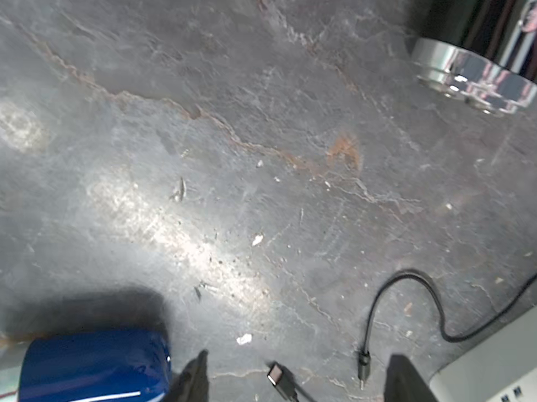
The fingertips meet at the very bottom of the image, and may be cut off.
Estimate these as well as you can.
[request] Is the gripper currently to the right of the white power strip, so that it must move left?
1: No
2: Yes
[reply] 1
[request] Would the gripper still be short of the white power strip after advancing 8 in in the direction it points?
1: Yes
2: No
[reply] 2
